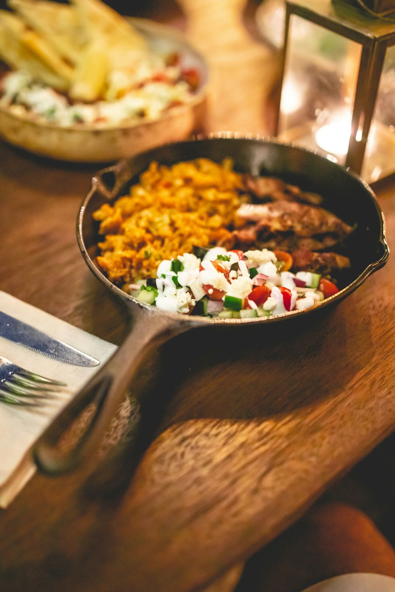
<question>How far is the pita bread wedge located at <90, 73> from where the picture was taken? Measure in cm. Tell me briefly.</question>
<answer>Depth: 59.8 centimeters.</answer>
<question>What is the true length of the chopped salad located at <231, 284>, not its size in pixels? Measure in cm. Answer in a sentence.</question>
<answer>It comes to about 13.0 centimeters.</answer>
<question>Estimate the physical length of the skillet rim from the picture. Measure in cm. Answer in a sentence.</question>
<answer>I make the skillet rim about 17.7 centimeters.</answer>
